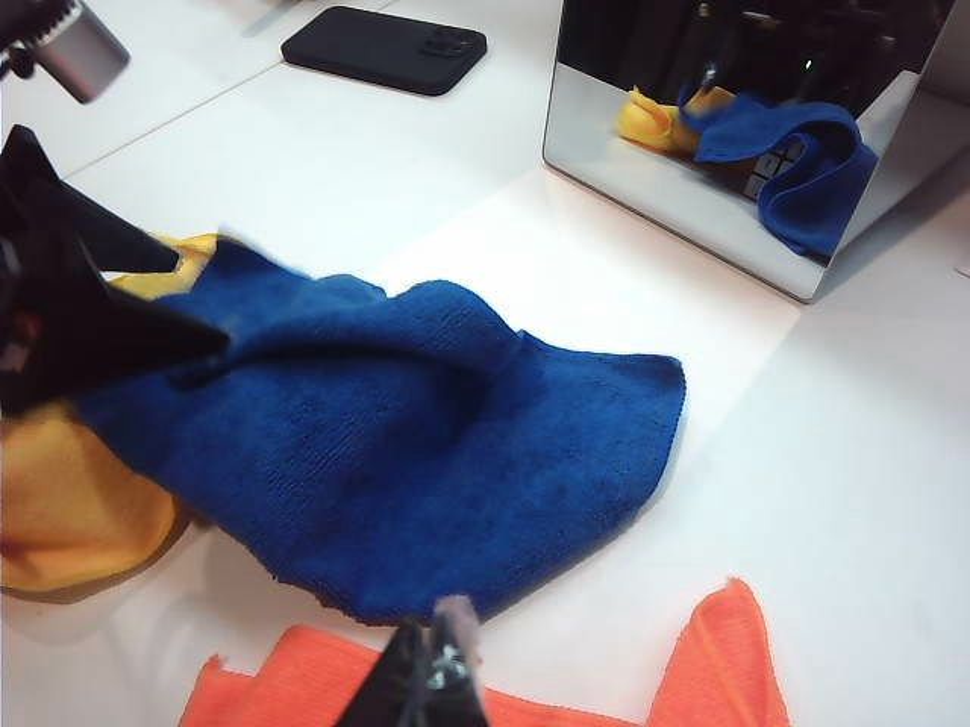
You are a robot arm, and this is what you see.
**Identify whether the blue rag at pixel x=402, y=450 is left or right of the gripper in the image.**
left

**How much left-right adjustment before the fingers are lined up with the yellow cloth at pixel x=85, y=518 in cm?**
17.0 left

**Is the gripper going to be short of the blue rag at pixel x=402, y=450 even after moving 10 cm in the direction it points?**
yes

